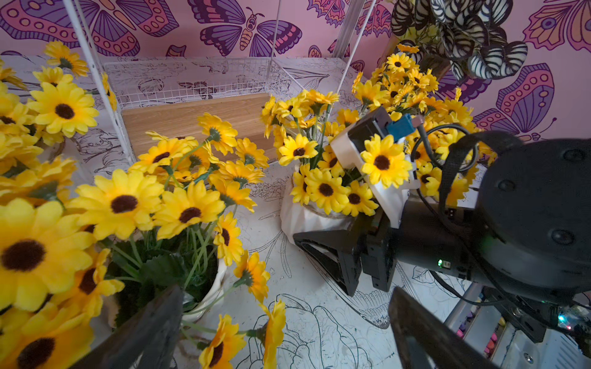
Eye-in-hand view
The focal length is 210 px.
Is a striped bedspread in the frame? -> no
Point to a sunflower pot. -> (303, 220)
